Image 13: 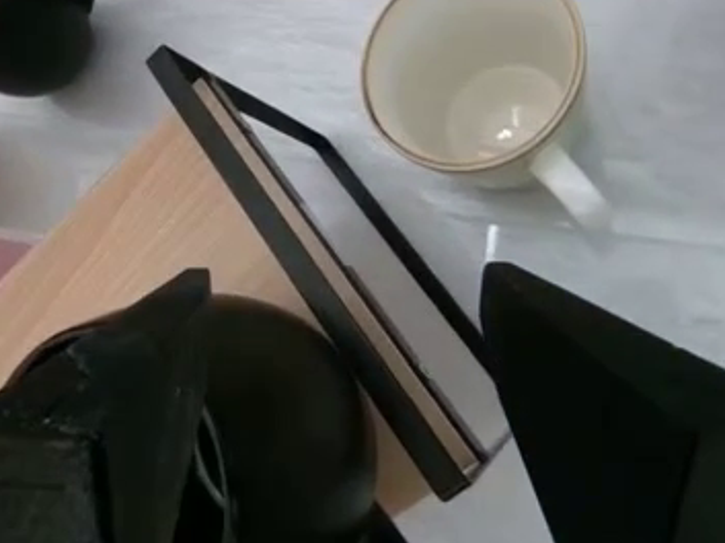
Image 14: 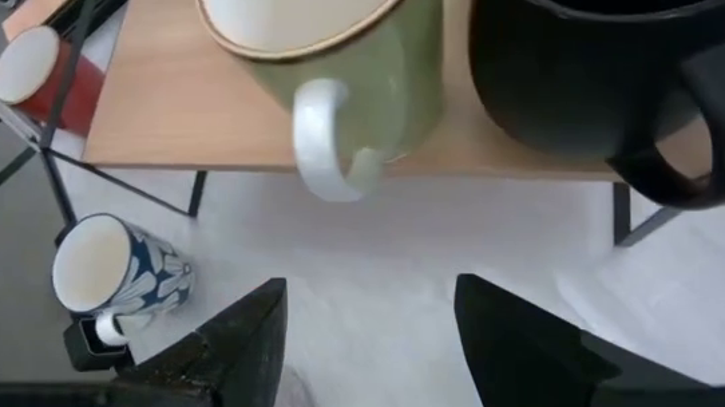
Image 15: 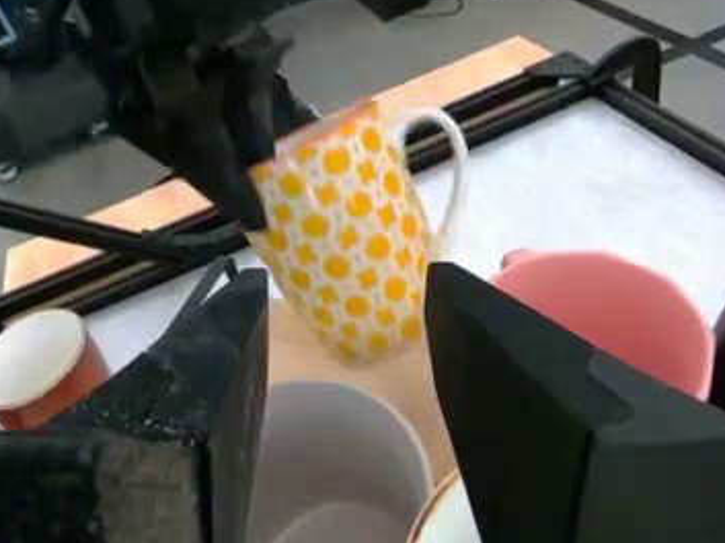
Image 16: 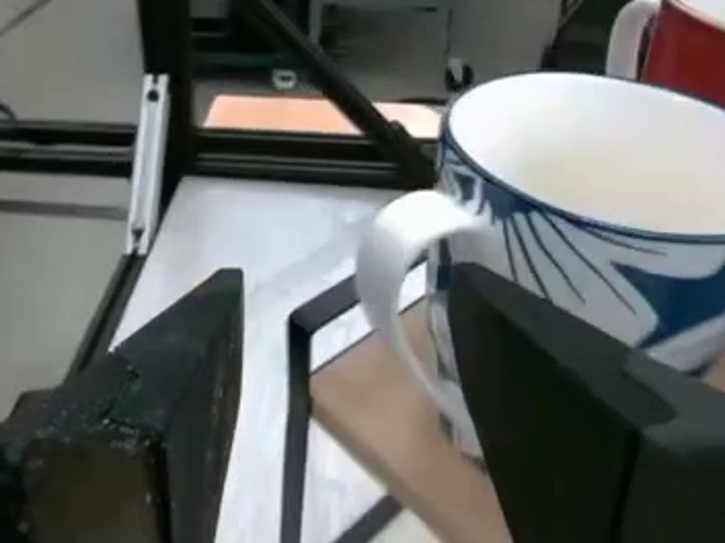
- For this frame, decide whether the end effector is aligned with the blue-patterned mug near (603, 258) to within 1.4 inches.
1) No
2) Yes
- 1
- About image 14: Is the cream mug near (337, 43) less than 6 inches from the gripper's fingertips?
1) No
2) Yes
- 2
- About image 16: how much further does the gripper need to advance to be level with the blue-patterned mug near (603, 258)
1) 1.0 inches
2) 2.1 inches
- 1
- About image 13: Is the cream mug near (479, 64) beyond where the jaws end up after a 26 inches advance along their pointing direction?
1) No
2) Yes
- 1
